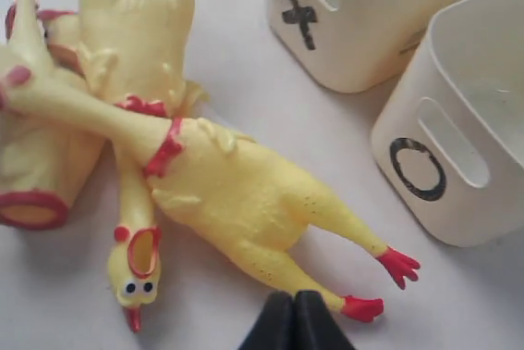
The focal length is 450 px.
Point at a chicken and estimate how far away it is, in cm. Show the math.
Pixel: (218, 182)
Endpoints: (171, 218), (231, 131)
Span in pixels = √((231 - 171)² + (218 - 131)²) = 106 px
Real span ≈ 7.6 cm
Distance from the camera = focal length · real span / span in pixels = 450 · 7.6 / 106 = 32.3 cm
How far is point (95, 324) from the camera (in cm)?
34.0
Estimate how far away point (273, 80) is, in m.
0.486
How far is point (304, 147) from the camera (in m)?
0.456
